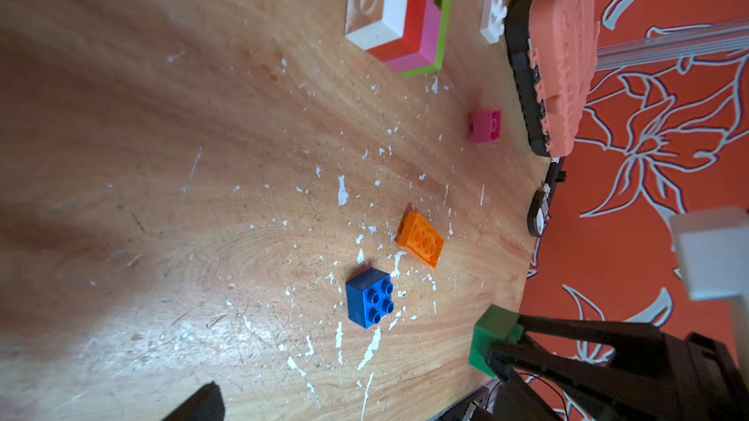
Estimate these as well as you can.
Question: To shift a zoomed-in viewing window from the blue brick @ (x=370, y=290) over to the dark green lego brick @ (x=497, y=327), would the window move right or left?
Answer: right

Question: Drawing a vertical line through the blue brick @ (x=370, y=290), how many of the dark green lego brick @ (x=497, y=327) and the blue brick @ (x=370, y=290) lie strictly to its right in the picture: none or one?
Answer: one

